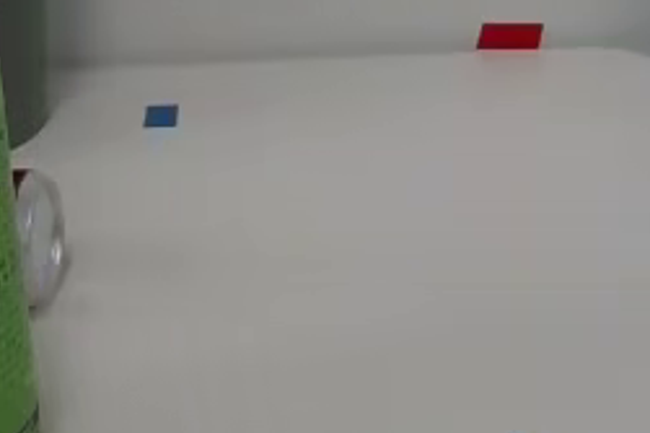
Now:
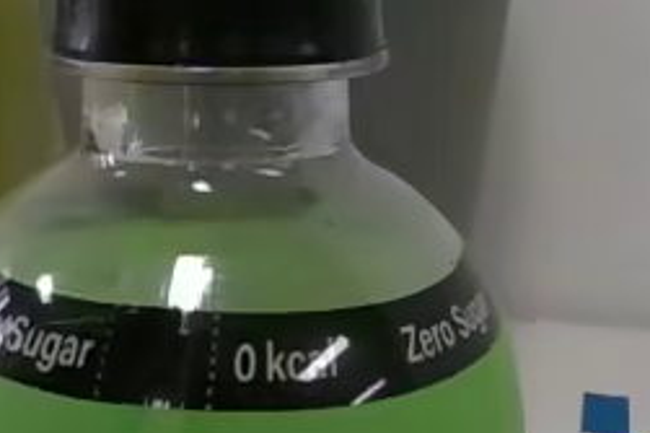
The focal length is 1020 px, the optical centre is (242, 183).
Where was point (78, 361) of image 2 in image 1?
out of view
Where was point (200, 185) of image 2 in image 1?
out of view
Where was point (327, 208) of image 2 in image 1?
out of view
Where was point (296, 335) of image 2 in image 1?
out of view
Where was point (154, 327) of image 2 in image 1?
out of view
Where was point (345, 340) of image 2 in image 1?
out of view
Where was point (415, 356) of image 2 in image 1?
out of view
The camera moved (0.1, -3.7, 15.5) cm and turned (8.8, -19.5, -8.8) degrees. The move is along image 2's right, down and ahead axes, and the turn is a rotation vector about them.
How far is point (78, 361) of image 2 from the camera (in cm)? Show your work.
Match in image 1: out of view, so can't triangulate
Estimated depth ≈ 8.0 cm
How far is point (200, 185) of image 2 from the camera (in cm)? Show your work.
Match in image 1: out of view, so can't triangulate
Estimated depth ≈ 8.7 cm
